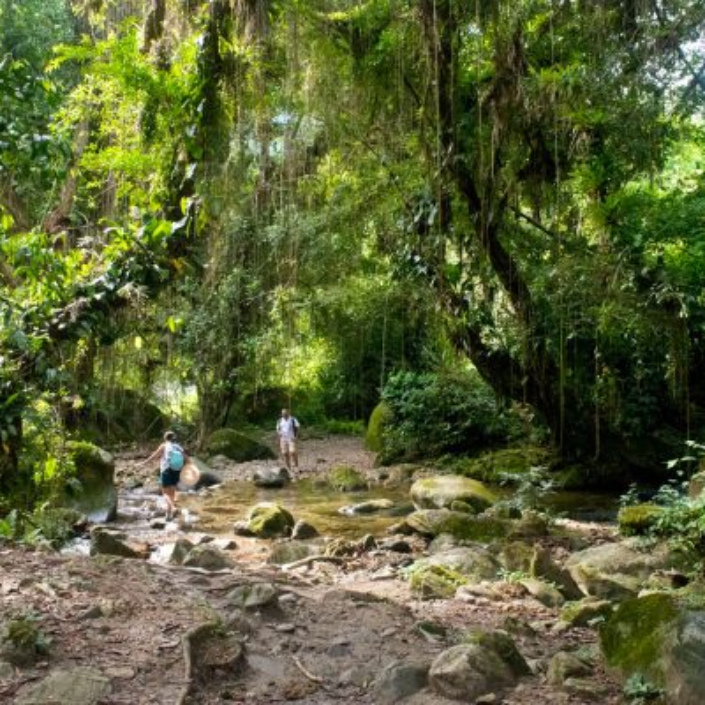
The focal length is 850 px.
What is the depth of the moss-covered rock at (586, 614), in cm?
575.4
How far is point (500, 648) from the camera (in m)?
4.37
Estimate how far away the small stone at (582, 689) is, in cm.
420.3
